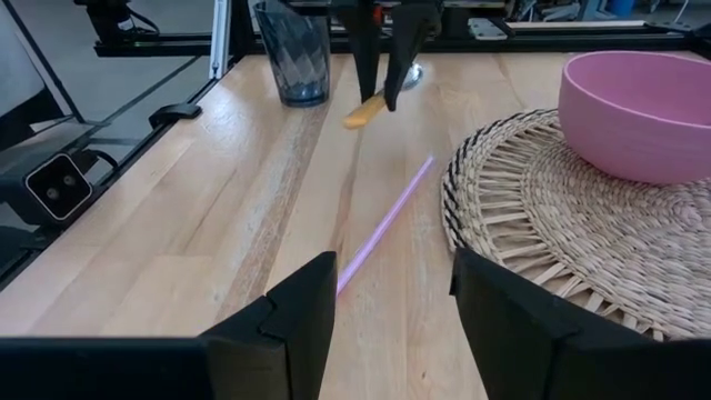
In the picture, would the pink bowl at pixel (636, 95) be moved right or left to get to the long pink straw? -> Left.
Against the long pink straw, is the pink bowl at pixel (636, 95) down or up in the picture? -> Up.
